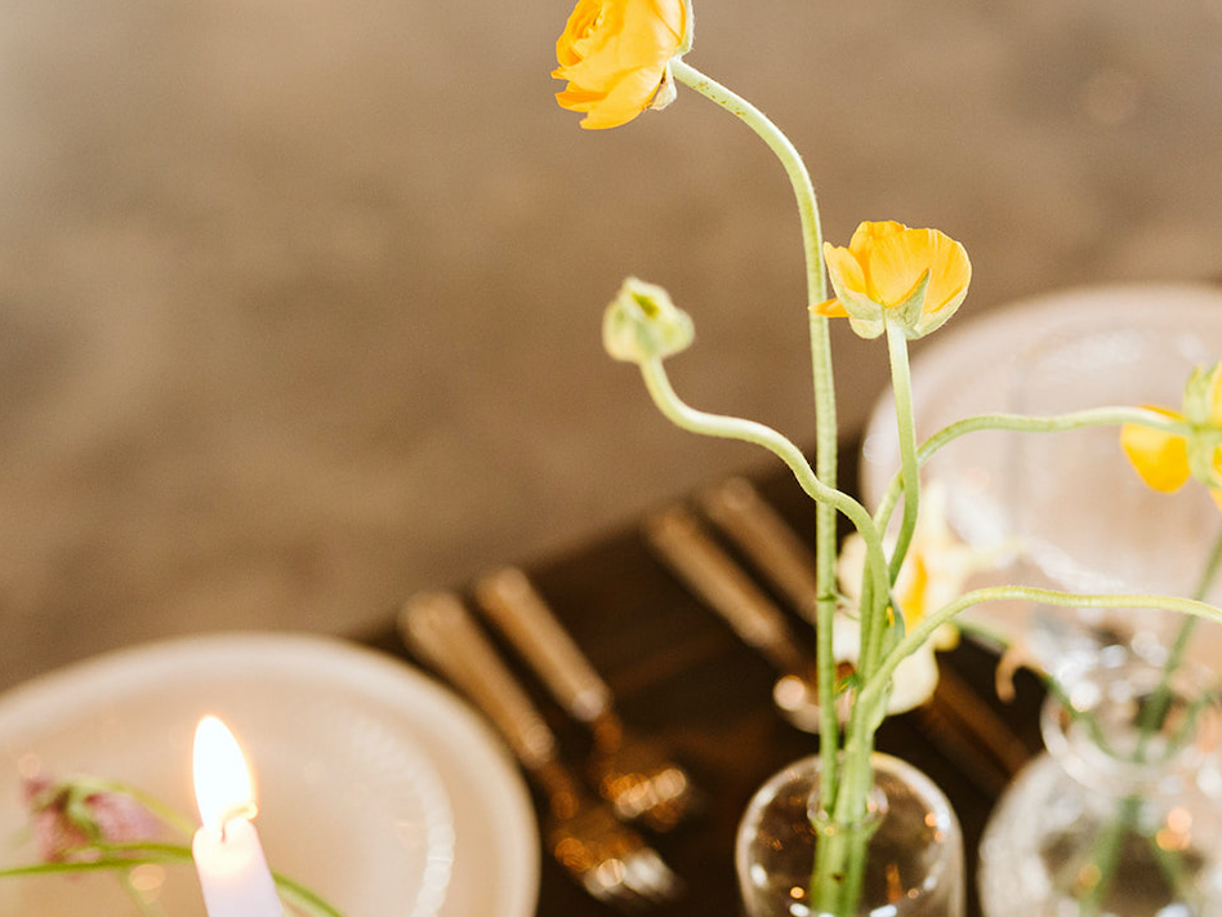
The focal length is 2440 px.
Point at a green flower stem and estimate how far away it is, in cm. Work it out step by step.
Position in the image: (820, 377)
Edges: (744, 98), (825, 788)
Size in pixels = sqrt((825 - 744)^2 + (788 - 98)^2) = 695 px
Real size ≈ 18.7 cm
Depth = focal length * real size / size in pixels = 2440 * 18.7 / 695 = 65.7 cm
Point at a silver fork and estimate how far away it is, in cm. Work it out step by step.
Position in the image: (538, 749)
Edges: (414, 595), (650, 904)
Size in pixels = sqrt((650 - 414)^2 + (904 - 595)^2) = 389 px
Real size ≈ 14.9 cm
Depth = focal length * real size / size in pixels = 2440 * 14.9 / 389 = 93.5 cm
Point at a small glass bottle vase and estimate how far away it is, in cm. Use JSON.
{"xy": [1129, 846], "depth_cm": 84.2}
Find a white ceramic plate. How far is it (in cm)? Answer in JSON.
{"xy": [1095, 475], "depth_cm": 94.5}
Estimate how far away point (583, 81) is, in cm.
61.1
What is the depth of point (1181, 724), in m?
0.805
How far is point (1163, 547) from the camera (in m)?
0.931
